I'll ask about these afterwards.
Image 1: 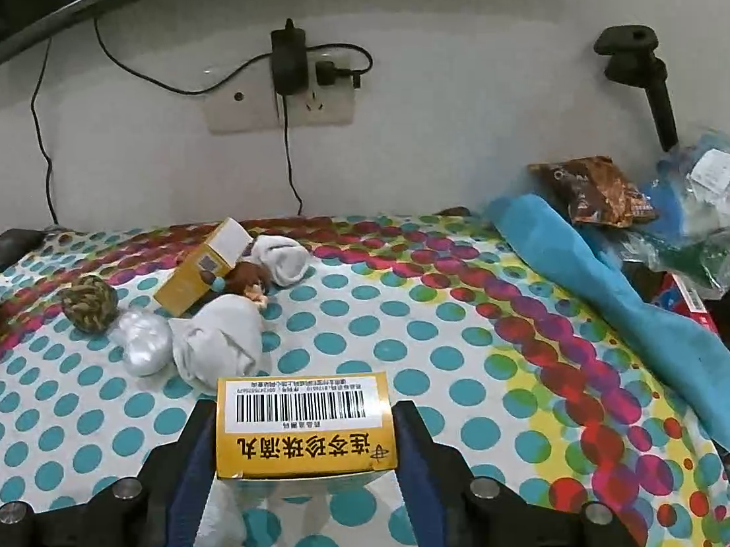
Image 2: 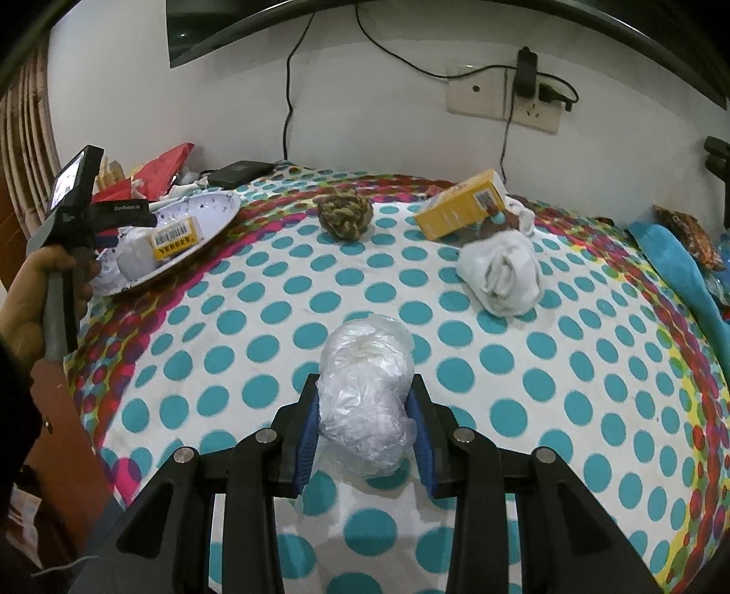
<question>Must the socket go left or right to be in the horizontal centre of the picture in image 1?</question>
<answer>Right</answer>
